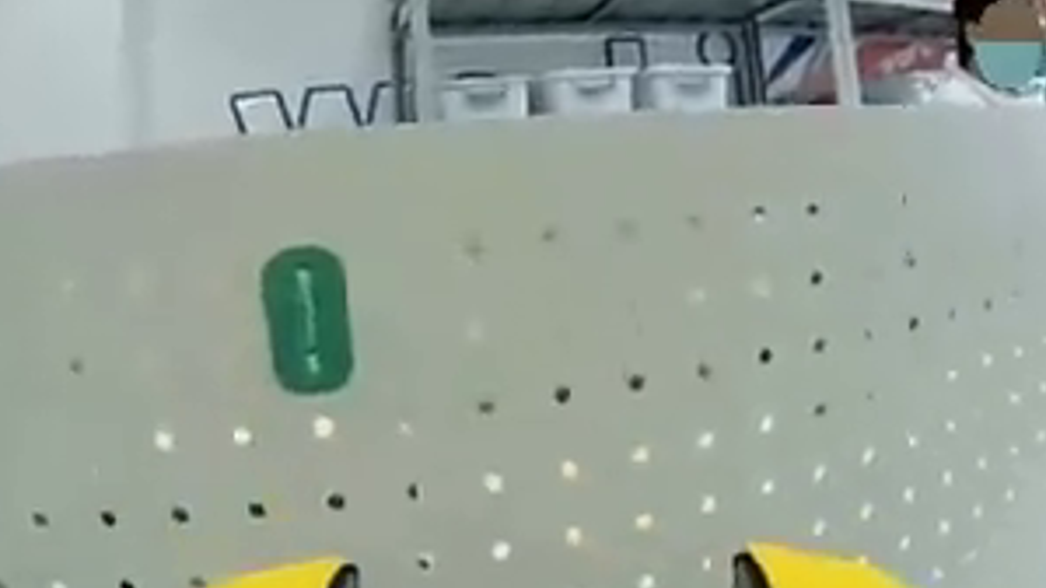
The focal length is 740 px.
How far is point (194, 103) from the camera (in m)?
2.419
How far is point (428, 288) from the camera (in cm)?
22.5
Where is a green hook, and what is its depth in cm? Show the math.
Position in the image: (306, 320)
Edges: (298, 246), (314, 392)
Span in the image = √((314 − 298)² + (392 − 246)²) = 147 px
Real span ≈ 4.5 cm
Depth = focal length × real span / span in the image = 740 × 4.5 / 147 = 22.7 cm
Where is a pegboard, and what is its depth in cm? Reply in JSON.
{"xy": [795, 376], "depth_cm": 26.0}
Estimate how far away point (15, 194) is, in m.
0.190
